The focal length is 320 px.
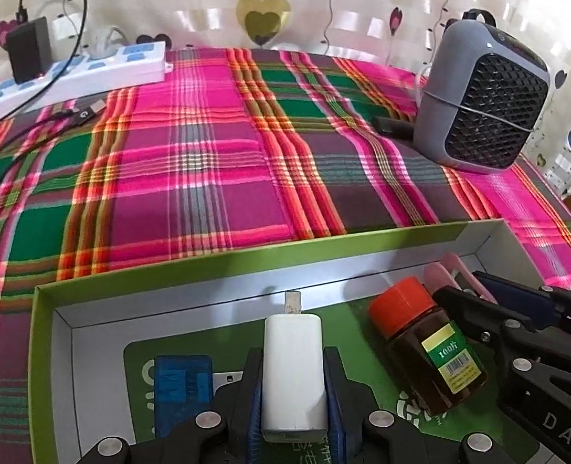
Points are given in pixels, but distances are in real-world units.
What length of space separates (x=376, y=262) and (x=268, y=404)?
0.09 meters

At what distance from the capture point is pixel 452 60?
0.19 m

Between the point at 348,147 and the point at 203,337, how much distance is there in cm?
17.3

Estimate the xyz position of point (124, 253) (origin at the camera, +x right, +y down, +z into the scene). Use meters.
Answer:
(-0.081, 0.009, 0.148)

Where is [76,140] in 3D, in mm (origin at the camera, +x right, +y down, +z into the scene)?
(-159, -76, 205)

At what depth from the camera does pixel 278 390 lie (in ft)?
0.28

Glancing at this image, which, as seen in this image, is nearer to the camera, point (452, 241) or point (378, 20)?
point (452, 241)

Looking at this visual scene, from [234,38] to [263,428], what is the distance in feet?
1.39

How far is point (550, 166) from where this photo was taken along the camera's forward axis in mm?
647

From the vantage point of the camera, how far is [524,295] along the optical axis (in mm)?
124

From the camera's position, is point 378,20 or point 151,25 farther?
point 378,20

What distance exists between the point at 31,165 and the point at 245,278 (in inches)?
7.72

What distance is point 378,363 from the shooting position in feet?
0.42

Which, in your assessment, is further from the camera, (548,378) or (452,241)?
(452,241)

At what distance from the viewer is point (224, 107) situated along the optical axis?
258 millimetres

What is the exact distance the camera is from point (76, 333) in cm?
11.5

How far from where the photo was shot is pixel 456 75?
19.1 cm

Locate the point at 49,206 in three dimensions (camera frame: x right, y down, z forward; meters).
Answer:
(-0.144, -0.021, 0.159)

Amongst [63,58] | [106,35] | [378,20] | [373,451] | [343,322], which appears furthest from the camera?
[378,20]

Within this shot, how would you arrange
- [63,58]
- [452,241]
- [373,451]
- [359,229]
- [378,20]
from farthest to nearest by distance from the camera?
[378,20], [63,58], [359,229], [452,241], [373,451]

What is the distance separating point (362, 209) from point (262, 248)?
3.85 inches

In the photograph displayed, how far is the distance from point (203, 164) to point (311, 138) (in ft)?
0.28

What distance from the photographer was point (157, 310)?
0.12 meters
